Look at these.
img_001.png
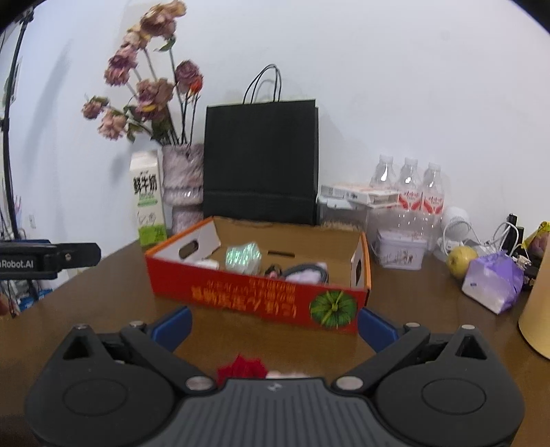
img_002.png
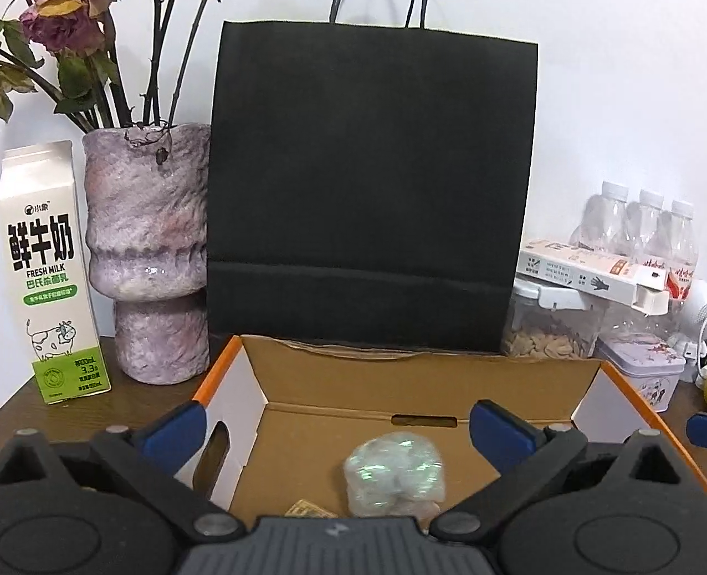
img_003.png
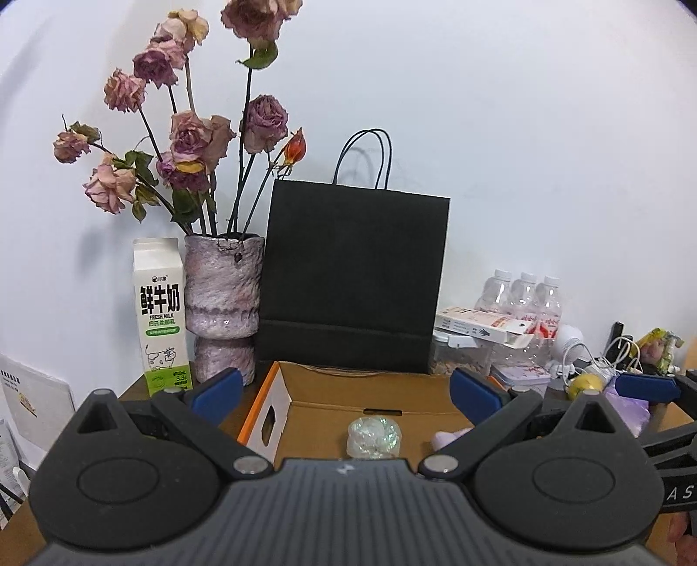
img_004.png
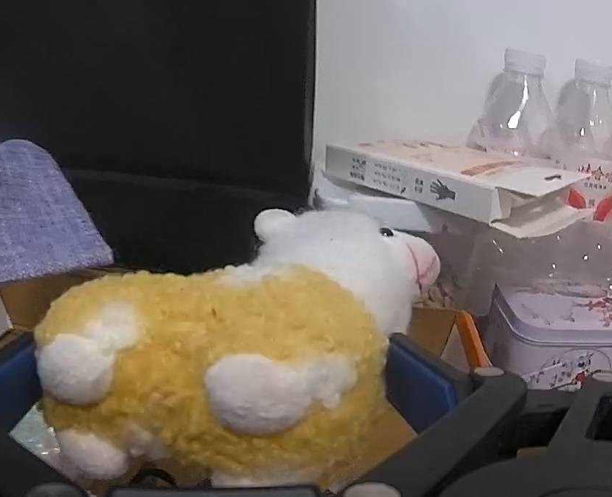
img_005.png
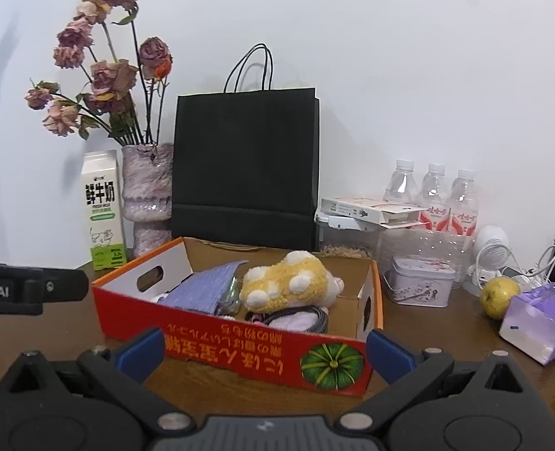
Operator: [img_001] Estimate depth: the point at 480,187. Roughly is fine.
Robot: 490 mm.
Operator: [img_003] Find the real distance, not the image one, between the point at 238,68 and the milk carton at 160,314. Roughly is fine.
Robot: Around 454 mm.
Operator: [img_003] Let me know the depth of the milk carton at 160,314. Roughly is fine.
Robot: It's about 398 mm away.
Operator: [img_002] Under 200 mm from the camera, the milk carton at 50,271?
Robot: No
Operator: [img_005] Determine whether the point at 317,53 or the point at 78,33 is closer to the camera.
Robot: The point at 78,33.
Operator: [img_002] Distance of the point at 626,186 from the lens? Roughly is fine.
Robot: It's 411 mm away.
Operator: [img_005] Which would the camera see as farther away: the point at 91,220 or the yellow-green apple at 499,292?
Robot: The point at 91,220.
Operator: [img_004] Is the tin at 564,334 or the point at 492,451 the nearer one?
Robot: The point at 492,451 is closest.
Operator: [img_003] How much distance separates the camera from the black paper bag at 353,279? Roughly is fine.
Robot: The depth is 452 mm.
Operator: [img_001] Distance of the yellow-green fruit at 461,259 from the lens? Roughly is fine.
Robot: Maybe 406 mm.
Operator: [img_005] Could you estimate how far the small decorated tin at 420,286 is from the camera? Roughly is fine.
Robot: Depth: 444 mm.
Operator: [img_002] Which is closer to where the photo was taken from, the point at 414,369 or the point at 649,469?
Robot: The point at 649,469, I think.
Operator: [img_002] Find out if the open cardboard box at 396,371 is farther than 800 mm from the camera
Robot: No
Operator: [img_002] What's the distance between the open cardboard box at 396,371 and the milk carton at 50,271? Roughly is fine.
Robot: Looks like 304 mm.
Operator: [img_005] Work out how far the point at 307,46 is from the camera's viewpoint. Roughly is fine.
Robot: It's 535 mm away.
